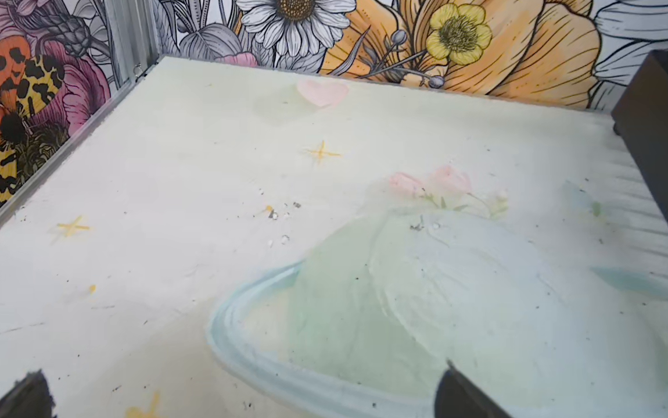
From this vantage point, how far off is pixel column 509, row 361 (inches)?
9.1
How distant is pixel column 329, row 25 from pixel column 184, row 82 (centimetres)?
16.8
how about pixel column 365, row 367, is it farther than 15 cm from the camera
Yes.
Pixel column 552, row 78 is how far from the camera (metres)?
0.441
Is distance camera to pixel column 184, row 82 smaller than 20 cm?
No.
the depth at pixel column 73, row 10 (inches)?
13.0
